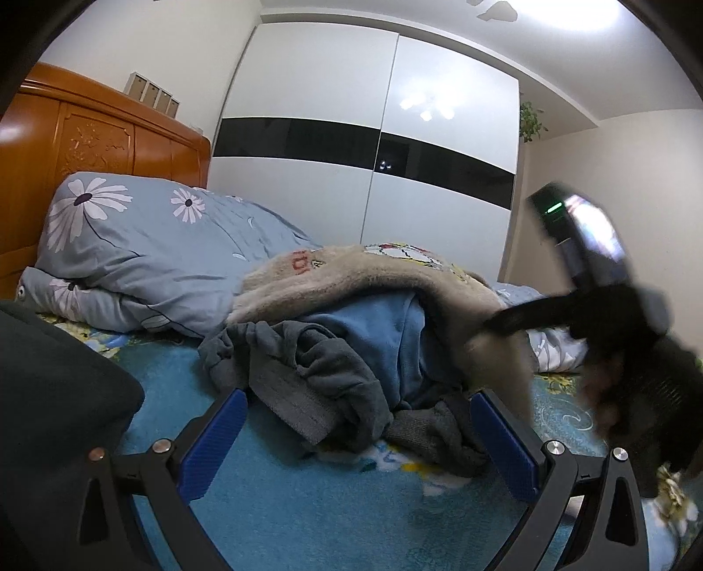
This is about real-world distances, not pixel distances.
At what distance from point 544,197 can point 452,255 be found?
5.514 ft

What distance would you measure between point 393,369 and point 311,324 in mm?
87

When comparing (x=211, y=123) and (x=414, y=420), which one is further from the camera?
(x=211, y=123)

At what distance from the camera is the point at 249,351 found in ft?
0.904

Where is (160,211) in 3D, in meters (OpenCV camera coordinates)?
(-0.481, -0.245, 0.507)

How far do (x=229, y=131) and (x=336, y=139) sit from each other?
0.711 metres

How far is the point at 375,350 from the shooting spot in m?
0.248

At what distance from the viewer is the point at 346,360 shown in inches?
8.64

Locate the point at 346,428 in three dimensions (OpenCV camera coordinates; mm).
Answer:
(-8, 103, 222)

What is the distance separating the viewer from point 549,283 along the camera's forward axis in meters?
2.327

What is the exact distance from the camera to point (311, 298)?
28.2 cm

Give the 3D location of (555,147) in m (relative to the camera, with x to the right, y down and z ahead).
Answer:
(2.358, -1.923, 2.088)

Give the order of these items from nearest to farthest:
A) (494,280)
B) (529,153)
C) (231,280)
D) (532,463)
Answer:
(532,463) < (231,280) < (494,280) < (529,153)

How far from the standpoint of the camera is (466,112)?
1.382 m

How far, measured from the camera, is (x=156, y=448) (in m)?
0.061

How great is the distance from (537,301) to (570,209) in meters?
0.065

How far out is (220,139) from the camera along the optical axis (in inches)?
52.63

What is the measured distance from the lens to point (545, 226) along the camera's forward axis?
0.461 feet

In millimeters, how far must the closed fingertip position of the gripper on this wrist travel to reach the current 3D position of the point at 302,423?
100

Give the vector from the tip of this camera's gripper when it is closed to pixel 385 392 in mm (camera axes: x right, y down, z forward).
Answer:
(30, 44, 119)

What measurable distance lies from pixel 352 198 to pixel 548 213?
5.089 ft

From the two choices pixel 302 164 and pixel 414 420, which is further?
pixel 302 164

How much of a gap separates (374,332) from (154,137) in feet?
3.692

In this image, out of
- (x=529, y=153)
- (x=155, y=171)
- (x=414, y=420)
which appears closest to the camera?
(x=414, y=420)

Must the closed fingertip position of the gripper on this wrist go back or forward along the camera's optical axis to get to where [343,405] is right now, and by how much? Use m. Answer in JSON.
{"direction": "forward", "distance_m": 0.079}

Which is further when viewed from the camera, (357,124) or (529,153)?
(529,153)

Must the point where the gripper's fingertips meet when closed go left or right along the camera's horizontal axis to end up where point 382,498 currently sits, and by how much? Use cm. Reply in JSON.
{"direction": "right", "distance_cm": 2.2}
